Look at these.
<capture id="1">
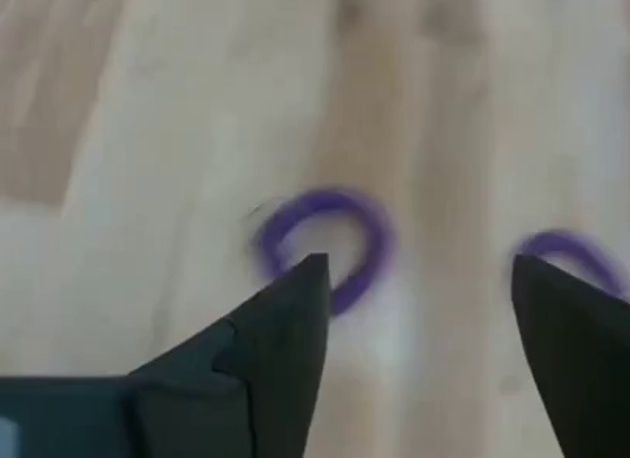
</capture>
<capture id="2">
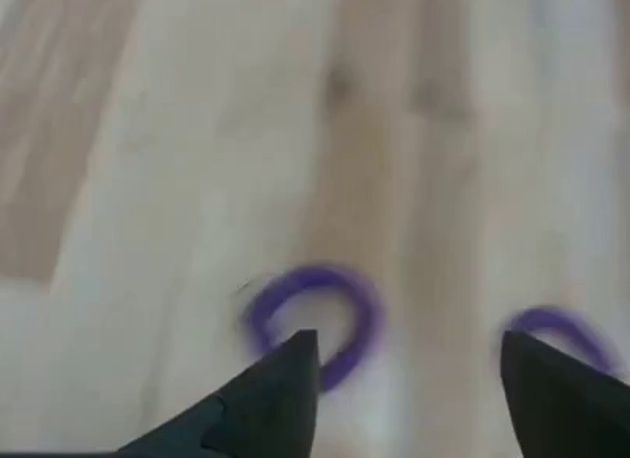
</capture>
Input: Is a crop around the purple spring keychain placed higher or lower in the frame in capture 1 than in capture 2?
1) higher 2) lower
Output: 1)
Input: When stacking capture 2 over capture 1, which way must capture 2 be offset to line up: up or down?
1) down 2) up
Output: 2)
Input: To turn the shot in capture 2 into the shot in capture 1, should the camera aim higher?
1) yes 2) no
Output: 2)
